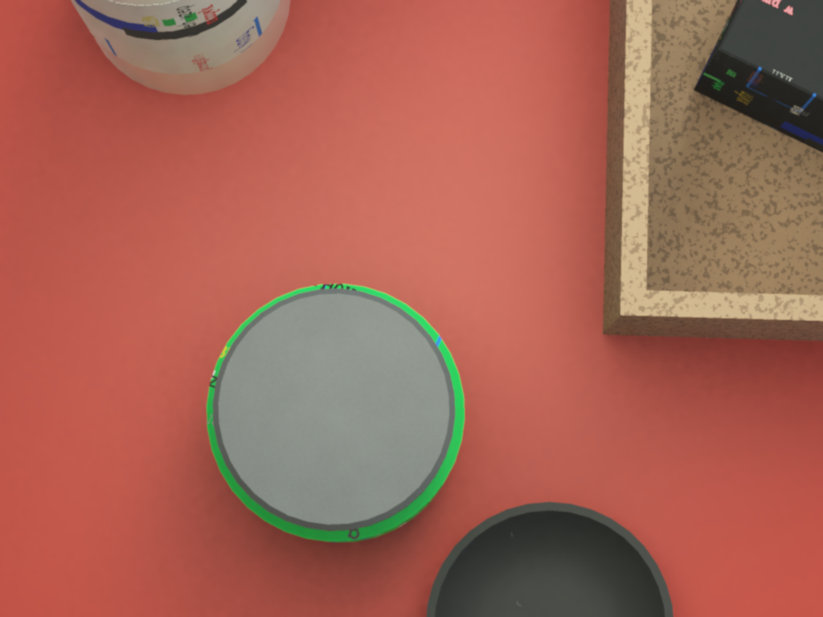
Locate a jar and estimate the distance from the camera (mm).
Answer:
(335,413), 806 mm

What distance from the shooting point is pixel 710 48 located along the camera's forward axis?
2.988 feet

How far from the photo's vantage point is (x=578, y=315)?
35.60 inches

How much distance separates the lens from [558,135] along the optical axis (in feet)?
2.988

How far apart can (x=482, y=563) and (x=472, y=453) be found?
0.041 metres

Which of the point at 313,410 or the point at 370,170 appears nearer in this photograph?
the point at 313,410

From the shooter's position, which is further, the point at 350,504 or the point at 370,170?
the point at 370,170

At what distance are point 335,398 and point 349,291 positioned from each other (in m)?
0.035

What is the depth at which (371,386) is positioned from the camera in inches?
31.78

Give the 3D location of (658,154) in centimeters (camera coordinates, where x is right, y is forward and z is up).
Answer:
(9.0, 90.7, 5.6)

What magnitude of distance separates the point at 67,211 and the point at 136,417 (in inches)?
3.13

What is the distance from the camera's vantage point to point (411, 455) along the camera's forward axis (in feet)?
2.641

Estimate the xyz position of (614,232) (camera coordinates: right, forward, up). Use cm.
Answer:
(7.0, 86.3, 2.6)

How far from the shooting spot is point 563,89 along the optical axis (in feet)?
2.993

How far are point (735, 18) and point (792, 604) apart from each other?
8.40 inches

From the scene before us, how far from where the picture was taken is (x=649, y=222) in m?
0.905

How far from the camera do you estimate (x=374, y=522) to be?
0.805 meters
